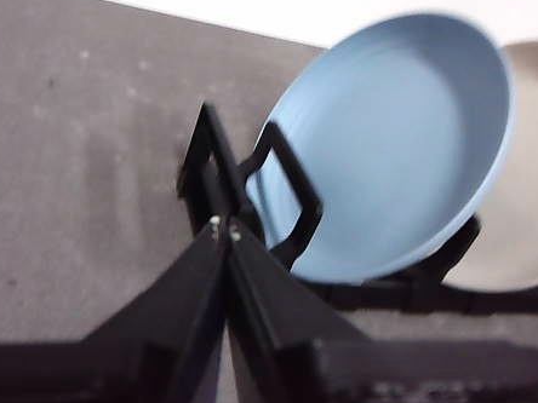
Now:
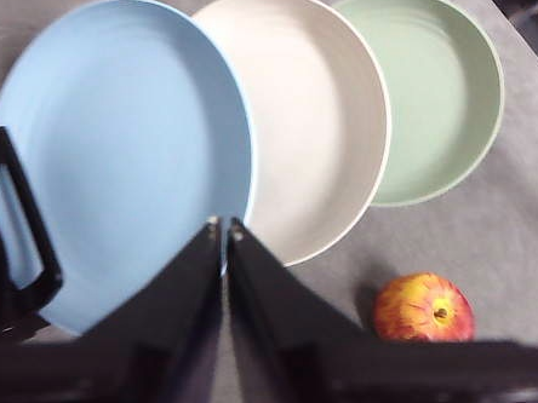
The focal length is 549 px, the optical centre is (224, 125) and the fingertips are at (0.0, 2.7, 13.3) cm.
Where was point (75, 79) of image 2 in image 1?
[335, 98]
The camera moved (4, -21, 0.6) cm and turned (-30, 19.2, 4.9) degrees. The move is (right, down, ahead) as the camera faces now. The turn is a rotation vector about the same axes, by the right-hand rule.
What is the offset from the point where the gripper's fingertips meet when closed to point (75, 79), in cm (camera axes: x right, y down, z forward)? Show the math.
Match in image 1: (335, 98)
Lens distortion: small
With the camera's turn undone = (335, 98) rotated by (30, -19.2, -4.9) degrees = (130, -233)
Parallax in y = -233 - 79 = -312 px
Pixels from centre = -233 - 125 = -358 px
Depth = (focal length × move down - pixels from centre × move ahead) / parallax = (549 × (-21) - (-358) × 0.6) / (-312) = (-11529 - (-214.8)) / (-312) = -11314.2 / (-312) = 36.3 cm
Right of the camera = (x - centre x) × depth / focal length = (75 - 224) × 36.3 / 549 = -9.9 cm
Down from the camera = (y - centre y) × depth / focal length = (79 - 125) × 36.3 / 549 = -3.0 cm
From the fingertips = (right, down, depth) - fingertips = (-9.9, -3.0, 36.3) - (0.0, 2.7, 13.3) = (-9.9, -5.7, 23.0) cm
Between the fingers? no
